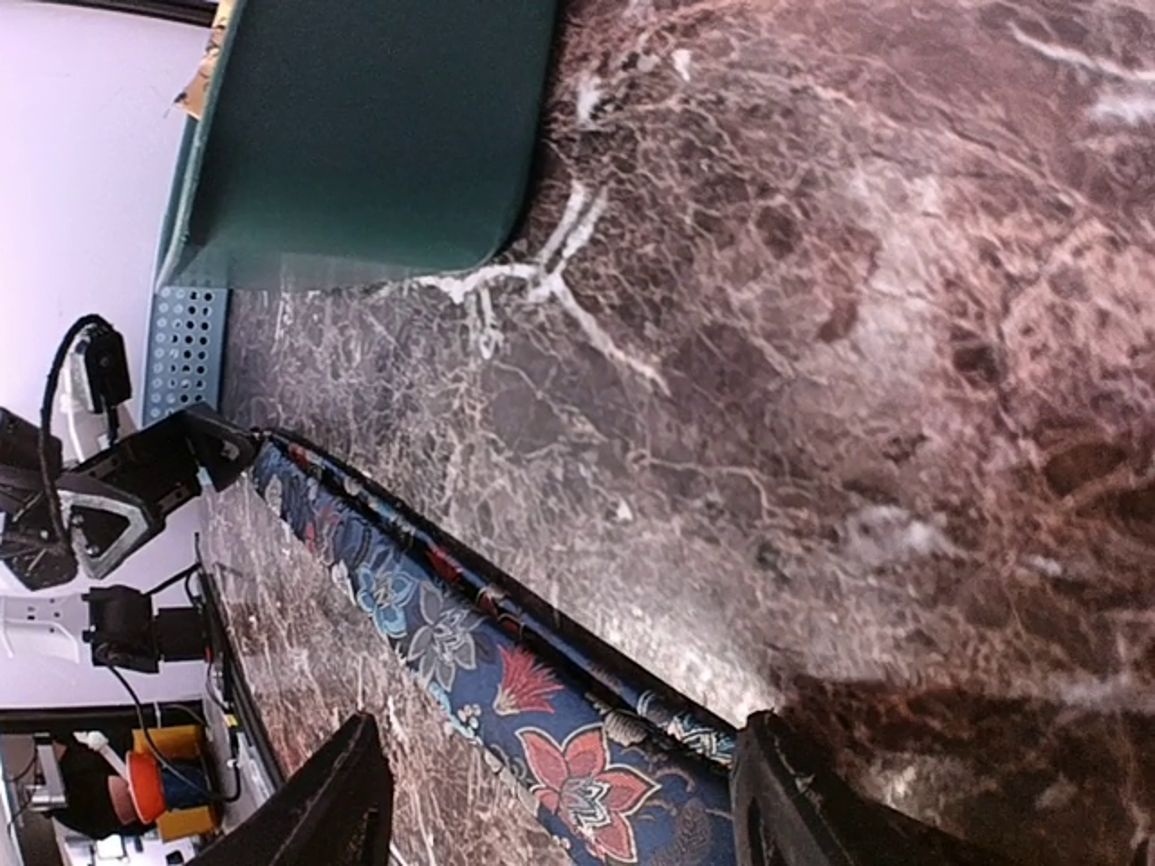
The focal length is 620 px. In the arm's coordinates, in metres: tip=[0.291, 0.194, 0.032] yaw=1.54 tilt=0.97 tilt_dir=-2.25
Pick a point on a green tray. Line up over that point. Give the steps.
Green tray: pixel (358, 154)
Going straight down, the gripper lands at: (667, 708)
Offset right in the image: about -0.038 m
Offset up in the image: about 0.113 m
Image right, in the arm's axes = (cos(yaw), sin(yaw)) = (cos(1.54), sin(1.54)) = (0.031, 1.000)
Image up, in the arm's axes = (-sin(yaw), cos(yaw)) = (-1.000, 0.031)
Move = offset right * image right + offset up * image up = -0.038 * (0.031, 1.000) + 0.113 * (-1.000, 0.031) = (-0.114, -0.034) m
New position = tip + move = (0.291, 0.194) + (-0.114, -0.034) = (0.177, 0.160) m
Distance to move = sqrt((-0.114)^2 + (-0.034)^2) = 0.119 m
Lined up already (within 0.02 m)? 0.119 >= 0.02, so no
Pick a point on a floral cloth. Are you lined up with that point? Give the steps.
Floral cloth: pixel (619, 762)
Going straight down, the gripper lands at: (667, 708)
Offset right in the image: about -0.009 m
Offset up in the image: about -0.013 m
Image right, in the arm's axes = (cos(yaw), sin(yaw)) = (cos(1.54), sin(1.54)) = (0.031, 1.000)
Image up, in the arm's axes = (-sin(yaw), cos(yaw)) = (-1.000, 0.031)
Move = offset right * image right + offset up * image up = -0.009 * (0.031, 1.000) + (-0.013) * (-1.000, 0.031) = (0.013, -0.009) m
New position = tip + move = (0.291, 0.194) + (0.013, -0.009) = (0.304, 0.185) m
Distance to move = sqrt(0.013^2 + (-0.009)^2) = 0.016 m
Lined up (within 0.02 m)? 0.016 < 0.02, so yes
